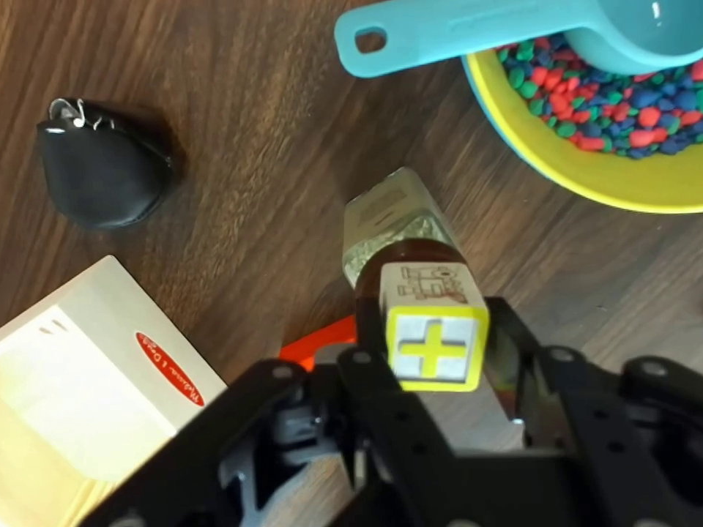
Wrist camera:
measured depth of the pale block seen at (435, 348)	6 in
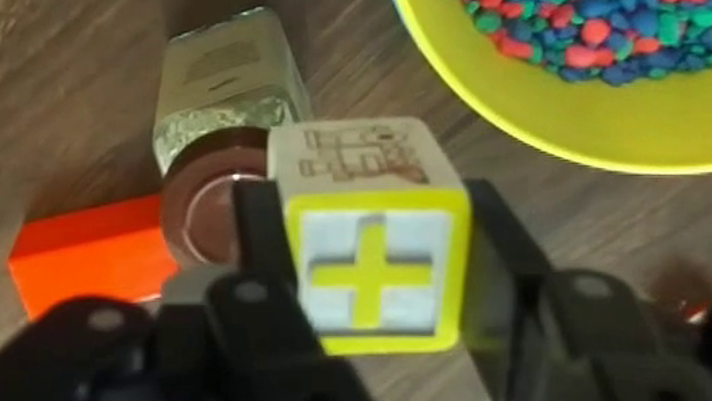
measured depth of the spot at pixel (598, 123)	12 in
